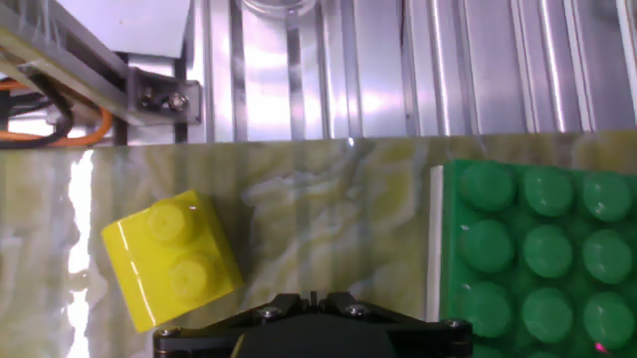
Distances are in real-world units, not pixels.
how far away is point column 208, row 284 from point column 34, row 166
They're about 0.156 m apart.
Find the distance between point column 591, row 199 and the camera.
0.238 m from the camera.
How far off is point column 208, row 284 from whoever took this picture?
I'd say 0.233 m.
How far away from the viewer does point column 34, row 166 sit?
I'd estimate 0.295 m.
